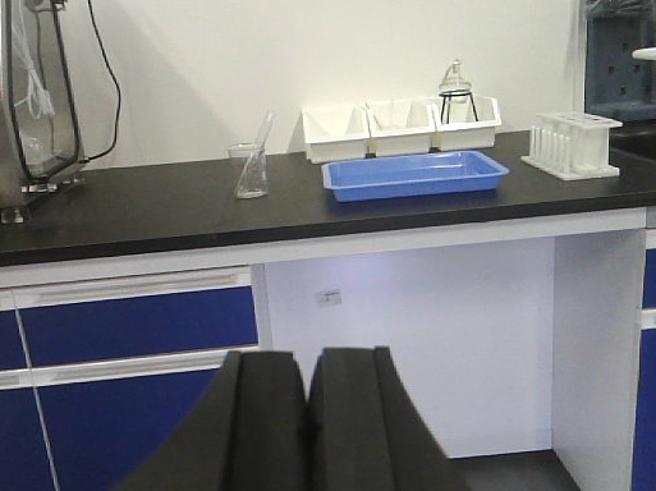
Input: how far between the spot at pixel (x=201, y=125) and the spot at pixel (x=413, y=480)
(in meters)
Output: 1.67
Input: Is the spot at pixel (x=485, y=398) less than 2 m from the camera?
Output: yes
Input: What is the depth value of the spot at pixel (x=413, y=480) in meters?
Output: 0.08
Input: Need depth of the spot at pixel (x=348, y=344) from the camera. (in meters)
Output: 1.47
